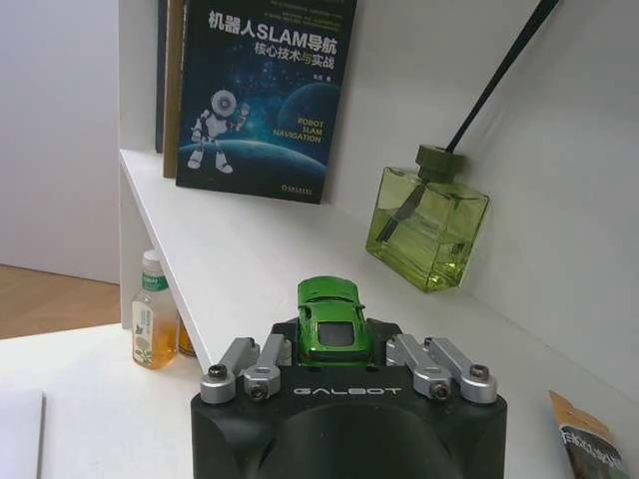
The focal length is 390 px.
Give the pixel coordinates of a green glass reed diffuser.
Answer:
[428,225]

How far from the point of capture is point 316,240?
16.00 inches

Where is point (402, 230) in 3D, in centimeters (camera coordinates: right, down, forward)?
(8.1, -1.2, 35.7)

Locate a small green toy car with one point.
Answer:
[331, 312]

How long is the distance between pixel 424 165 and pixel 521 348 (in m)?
0.161

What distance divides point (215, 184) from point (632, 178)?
407 mm

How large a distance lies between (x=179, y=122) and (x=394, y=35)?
271mm

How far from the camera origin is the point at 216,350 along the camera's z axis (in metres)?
0.227

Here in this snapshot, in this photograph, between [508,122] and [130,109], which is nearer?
[508,122]

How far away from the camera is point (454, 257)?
33.5 centimetres

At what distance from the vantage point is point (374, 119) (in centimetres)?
43.7

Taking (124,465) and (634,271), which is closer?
(634,271)

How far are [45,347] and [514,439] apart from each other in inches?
28.83

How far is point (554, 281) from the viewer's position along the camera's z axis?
0.283 m

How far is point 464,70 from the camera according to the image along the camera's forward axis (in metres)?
0.335

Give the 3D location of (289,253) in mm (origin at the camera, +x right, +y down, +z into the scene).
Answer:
(-24, 11, 367)

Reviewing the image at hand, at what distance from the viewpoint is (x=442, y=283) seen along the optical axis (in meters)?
0.343

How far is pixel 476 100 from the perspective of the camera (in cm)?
32.7

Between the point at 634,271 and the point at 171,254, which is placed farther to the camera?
the point at 171,254
